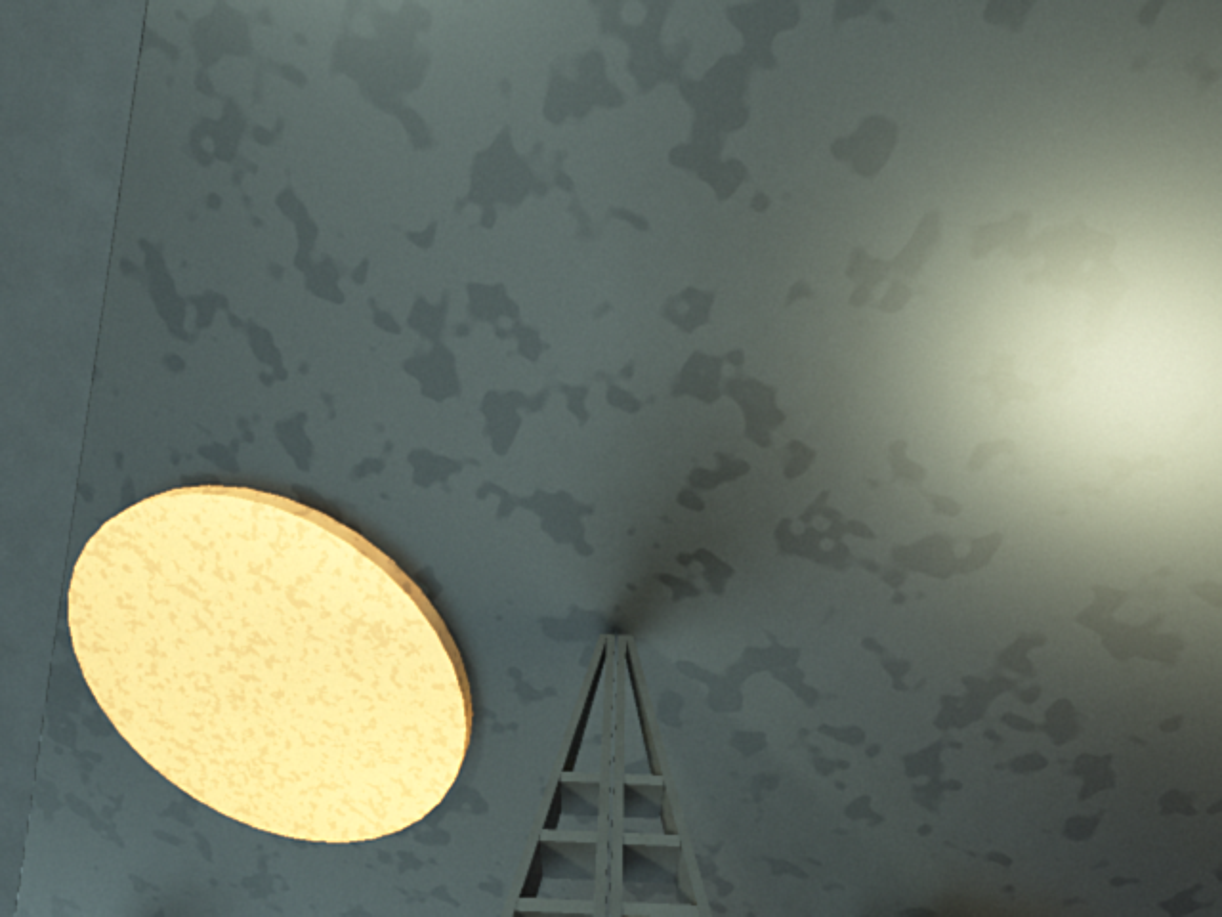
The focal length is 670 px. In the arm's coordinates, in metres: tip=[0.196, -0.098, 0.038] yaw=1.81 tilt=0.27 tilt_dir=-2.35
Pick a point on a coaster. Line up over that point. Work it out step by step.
Coaster: at (272, 663)
Where the gripper would land: (618, 635)
Offset right in the image ≈ -0.077 m
Offset up in the image ≈ -0.016 m
Image right, in the arm's axes = (cos(yaw), sin(yaw)) = (cos(1.81), sin(1.81)) = (-0.237, 0.972)
Image up, in the arm's axes = (-sin(yaw), cos(yaw)) = (-0.972, -0.237)
Move = offset right · image right + offset up · image up = -0.077 · (-0.237, 0.972) + (-0.016) · (-0.972, -0.237) = (0.034, -0.071) m
New position = tip + move = (0.196, -0.098) + (0.034, -0.071) = (0.230, -0.169) m
Length of the move = √(0.034² + (-0.071)²) = 0.079 m
Lined up to begin with (within 0.02 m)? 0.079 ≥ 0.02, so no
